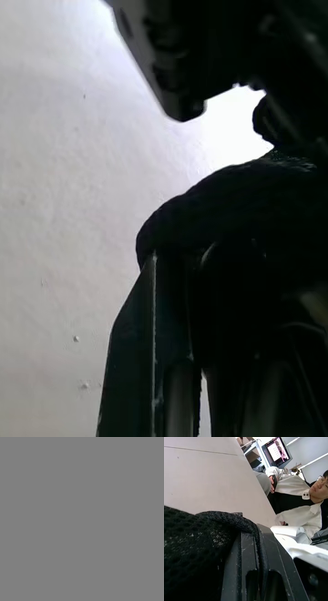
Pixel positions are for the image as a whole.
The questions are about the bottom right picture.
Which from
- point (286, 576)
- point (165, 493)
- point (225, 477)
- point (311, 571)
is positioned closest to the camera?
point (286, 576)

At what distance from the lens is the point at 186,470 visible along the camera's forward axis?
0.797 ft

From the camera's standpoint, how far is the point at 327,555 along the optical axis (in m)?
0.112

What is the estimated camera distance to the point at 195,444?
30.0 cm

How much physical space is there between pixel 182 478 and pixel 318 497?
1.006 metres

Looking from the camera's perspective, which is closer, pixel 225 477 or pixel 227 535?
pixel 227 535

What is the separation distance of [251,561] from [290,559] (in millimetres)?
20

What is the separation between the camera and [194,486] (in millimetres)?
244

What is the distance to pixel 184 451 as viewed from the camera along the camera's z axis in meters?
0.258

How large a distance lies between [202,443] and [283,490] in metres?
0.873

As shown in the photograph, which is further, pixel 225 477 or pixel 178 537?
pixel 225 477

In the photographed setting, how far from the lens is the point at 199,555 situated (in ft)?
0.209

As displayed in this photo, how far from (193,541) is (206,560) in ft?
0.037

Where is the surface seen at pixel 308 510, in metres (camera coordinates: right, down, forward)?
(0.493, -0.066, 1.090)

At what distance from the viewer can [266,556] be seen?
0.064 metres

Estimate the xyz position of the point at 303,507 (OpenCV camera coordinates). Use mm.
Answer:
(454, -87, 1084)

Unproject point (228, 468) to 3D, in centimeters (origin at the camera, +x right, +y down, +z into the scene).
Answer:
(-5.2, -14.9, 40.0)

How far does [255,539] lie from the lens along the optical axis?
73 mm

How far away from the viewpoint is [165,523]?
6.2cm

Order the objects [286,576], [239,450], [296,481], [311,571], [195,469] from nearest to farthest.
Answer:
[286,576], [311,571], [195,469], [239,450], [296,481]

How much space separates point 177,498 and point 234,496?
181 millimetres

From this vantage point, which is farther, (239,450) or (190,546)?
(239,450)

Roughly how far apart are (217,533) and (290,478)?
1140mm
